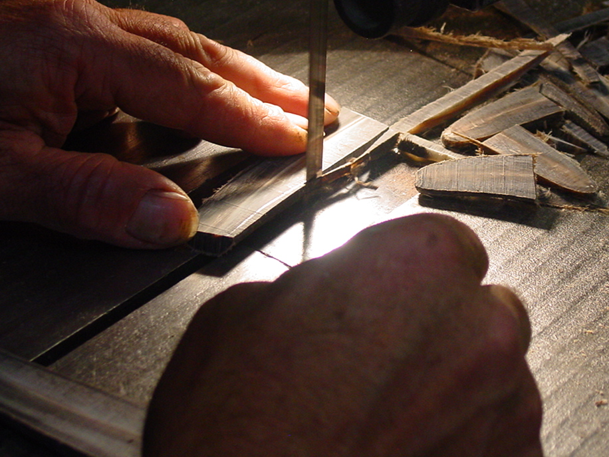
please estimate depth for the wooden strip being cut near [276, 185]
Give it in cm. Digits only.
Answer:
41.1
